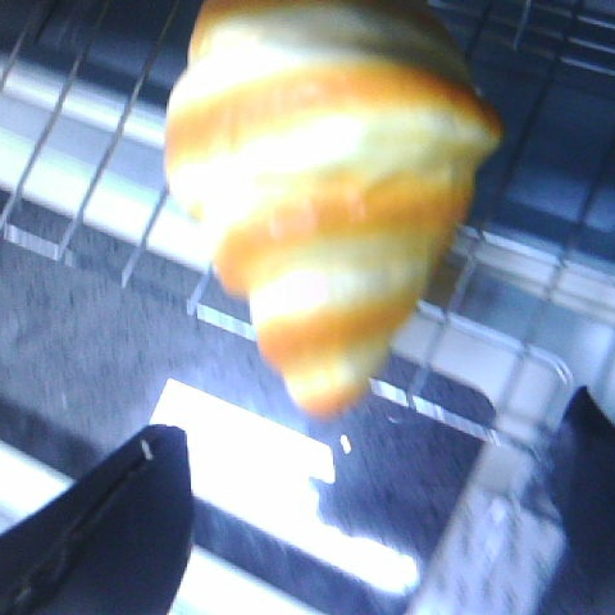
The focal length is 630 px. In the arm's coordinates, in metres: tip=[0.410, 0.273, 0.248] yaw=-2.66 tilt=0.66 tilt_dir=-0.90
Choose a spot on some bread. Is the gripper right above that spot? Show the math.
Bread: at (331, 135)
Going straight down, the gripper lands at: (423, 470)
Gap right in the image ≈ -0.007 m
Gap up in the image ≈ 0.068 m
Image right, in the arm's axes = (cos(yaw), sin(yaw)) = (cos(-2.66), sin(-2.66)) = (-0.886, -0.463)
Image up, in the arm's axes = (-sin(yaw), cos(yaw)) = (0.463, -0.886)
Move = gap right × image right + gap up × image up = -0.007 × (-0.886, -0.463) + 0.068 × (0.463, -0.886) = (0.038, -0.057) m
New position = tip + move = (0.410, 0.273) + (0.038, -0.057) = (0.448, 0.216) m
Length of the move = √(0.038² + (-0.057)²) = 0.069 m
Lined up (within 0.02 m)? 0.069 ≥ 0.02, so no
